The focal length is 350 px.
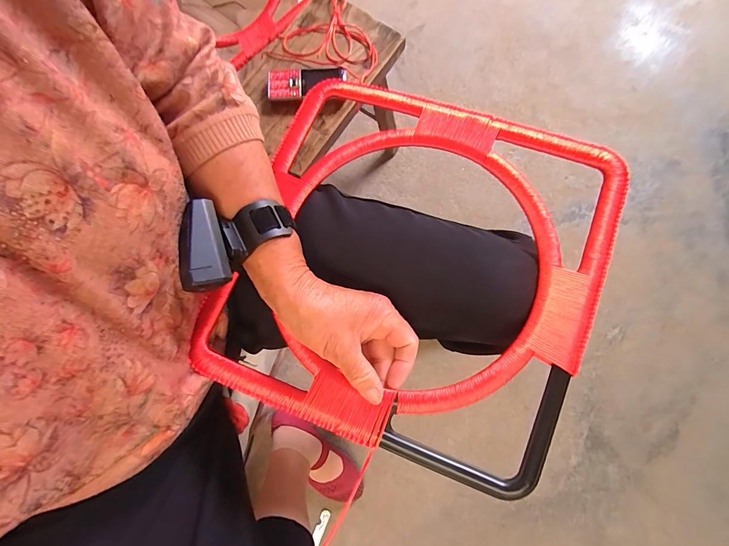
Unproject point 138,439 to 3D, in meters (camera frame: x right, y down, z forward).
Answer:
(-0.172, 0.127, 0.267)

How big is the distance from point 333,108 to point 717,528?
116.0cm

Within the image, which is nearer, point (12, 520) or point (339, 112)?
point (12, 520)

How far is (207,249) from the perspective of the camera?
0.272m

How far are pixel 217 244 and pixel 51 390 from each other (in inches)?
5.24

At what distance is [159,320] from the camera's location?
0.890ft

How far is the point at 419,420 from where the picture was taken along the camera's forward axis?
2.592 feet

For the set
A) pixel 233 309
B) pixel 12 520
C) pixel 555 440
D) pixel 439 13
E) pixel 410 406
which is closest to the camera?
pixel 12 520

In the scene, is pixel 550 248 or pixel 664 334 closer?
pixel 550 248

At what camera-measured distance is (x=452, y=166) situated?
3.125 ft

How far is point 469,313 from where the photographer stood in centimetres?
31.9

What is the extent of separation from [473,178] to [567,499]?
0.788m

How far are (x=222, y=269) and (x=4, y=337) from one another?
0.126 meters

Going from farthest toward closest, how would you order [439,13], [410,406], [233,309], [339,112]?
[439,13] > [339,112] > [233,309] > [410,406]

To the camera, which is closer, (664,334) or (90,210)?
(90,210)

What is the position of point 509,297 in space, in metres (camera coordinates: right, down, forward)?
(0.128, 0.022, 0.312)

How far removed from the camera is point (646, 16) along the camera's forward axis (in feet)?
3.337

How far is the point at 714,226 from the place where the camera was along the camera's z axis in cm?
88.8

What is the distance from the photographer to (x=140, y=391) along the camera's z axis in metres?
0.247

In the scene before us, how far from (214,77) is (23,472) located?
29.7 centimetres

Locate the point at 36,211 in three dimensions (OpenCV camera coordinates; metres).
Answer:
(-0.165, -0.031, 0.177)

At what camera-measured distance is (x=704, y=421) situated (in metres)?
0.797

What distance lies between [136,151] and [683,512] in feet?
3.775
